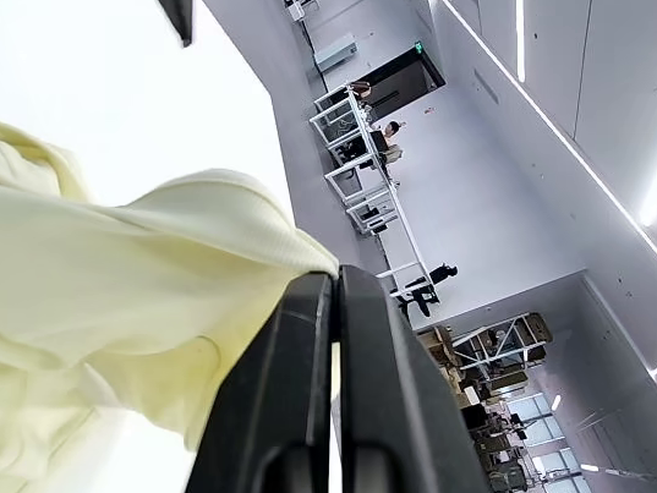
Which lies at the greater depth: point (71, 443) or the T-shirt near (83, 269)?
Answer: Point (71, 443) is farther.
Depth reading at point (174, 10)? No need to be exact.
Answer: About 6 inches from the camera.
Taking depth into account, what's the distance between the T-shirt near (83, 269) and point (92, 459)? No need to be exact.
Answer: 6 inches
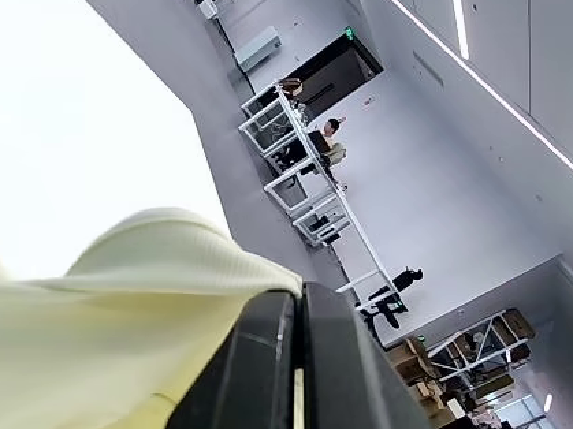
Which lies at the greater depth: point (122, 156) or point (160, 327)?
Answer: Point (122, 156) is farther.
Depth reading at the T-shirt near (32, 342)? No need to be exact.
Answer: About 5 inches from the camera.
Taking depth into account, what's the distance between point (153, 308) and point (80, 144)? No need to be exact.
Answer: 16 inches
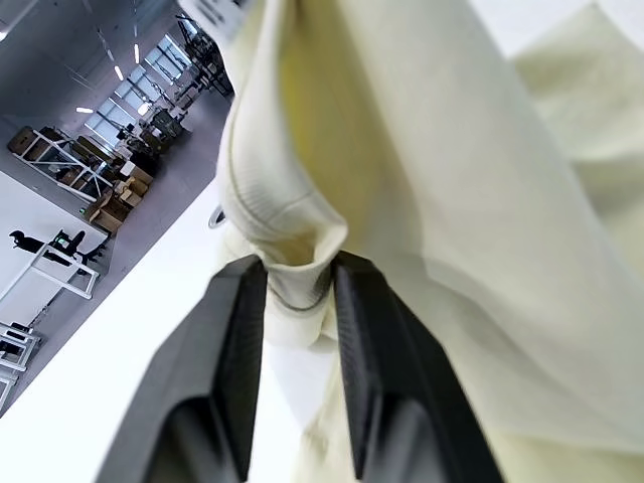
Which lies at the greater depth: point (604, 147) or point (260, 166)?
Answer: Point (604, 147) is farther.
Depth reading at point (150, 272)? No need to be exact.
Answer: About 19 inches from the camera.
Taking depth into account, what's the distance between point (463, 288) and point (592, 38)? No need to be exact.
Answer: 8 inches
